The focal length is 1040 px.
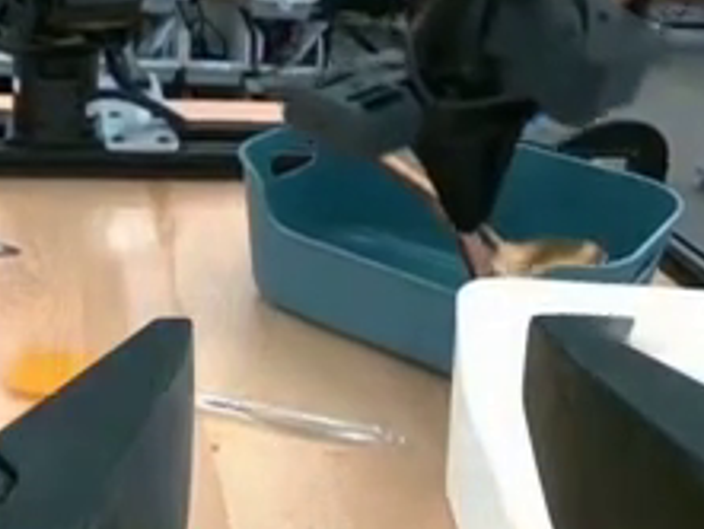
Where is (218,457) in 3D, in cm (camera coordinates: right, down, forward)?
(-5.5, 7.7, 41.9)

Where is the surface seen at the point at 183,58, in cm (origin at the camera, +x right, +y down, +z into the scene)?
(-39.9, -48.3, 236.6)

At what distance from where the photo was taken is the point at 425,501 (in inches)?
16.26

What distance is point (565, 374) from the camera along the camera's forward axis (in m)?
0.098

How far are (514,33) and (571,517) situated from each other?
0.342m

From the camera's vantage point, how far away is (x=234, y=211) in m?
0.650

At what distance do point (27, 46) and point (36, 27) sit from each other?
0.056 ft

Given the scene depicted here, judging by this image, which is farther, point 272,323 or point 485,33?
point 272,323

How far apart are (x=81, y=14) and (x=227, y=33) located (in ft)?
6.026

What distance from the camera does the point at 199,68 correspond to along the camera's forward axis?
2.356m

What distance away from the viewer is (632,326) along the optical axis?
42.8 cm

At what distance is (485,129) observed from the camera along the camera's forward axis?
1.498 ft

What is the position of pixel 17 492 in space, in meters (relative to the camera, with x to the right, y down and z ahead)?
(-0.022, 0.015, 0.066)

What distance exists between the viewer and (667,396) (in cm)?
8.7

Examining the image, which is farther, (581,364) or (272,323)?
(272,323)

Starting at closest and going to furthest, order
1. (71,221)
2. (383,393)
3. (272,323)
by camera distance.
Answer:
(383,393)
(272,323)
(71,221)

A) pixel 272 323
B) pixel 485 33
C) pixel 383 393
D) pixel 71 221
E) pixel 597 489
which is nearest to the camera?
pixel 597 489

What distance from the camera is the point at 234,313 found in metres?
0.529

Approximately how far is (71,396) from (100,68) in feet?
2.052

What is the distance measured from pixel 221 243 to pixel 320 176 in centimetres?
7.0

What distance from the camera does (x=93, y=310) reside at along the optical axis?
1.686ft

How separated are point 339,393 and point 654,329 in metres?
0.138
